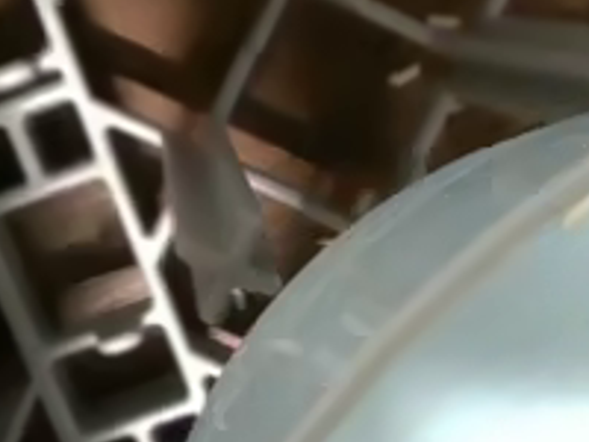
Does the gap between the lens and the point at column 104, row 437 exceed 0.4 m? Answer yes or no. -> no
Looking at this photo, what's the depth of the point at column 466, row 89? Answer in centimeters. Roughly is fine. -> 19 cm
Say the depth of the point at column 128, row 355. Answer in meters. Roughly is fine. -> 0.19 m
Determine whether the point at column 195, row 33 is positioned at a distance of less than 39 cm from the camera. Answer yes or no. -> yes
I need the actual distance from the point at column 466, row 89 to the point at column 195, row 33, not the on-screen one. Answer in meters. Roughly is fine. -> 0.05 m
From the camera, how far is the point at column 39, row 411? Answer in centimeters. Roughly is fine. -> 19 cm
